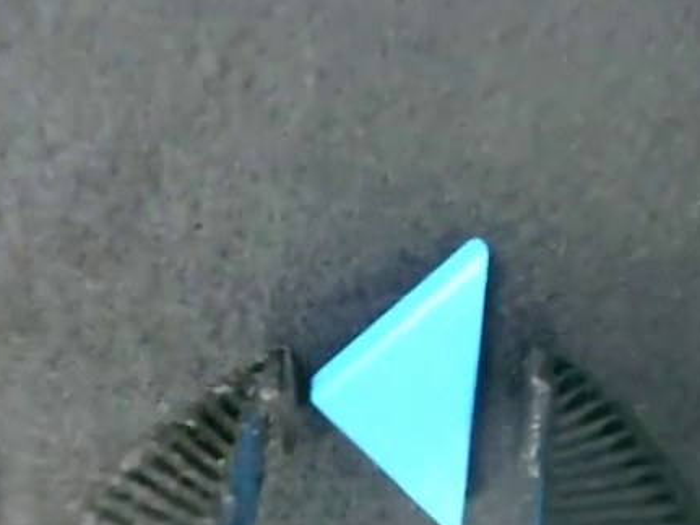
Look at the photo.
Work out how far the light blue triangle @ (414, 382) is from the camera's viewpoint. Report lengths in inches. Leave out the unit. 4.4
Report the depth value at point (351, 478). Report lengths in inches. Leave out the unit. 4.7
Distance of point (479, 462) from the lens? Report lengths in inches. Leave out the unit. 4.8
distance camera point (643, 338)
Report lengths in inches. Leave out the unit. 4.6
